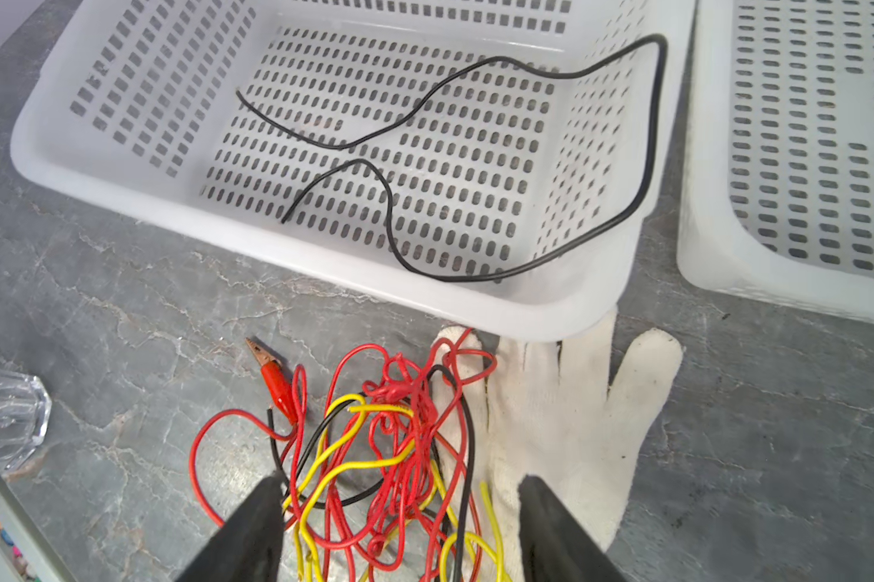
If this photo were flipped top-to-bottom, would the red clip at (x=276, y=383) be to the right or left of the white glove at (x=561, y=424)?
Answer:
left
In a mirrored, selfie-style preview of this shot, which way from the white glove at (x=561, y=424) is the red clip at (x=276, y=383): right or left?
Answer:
right
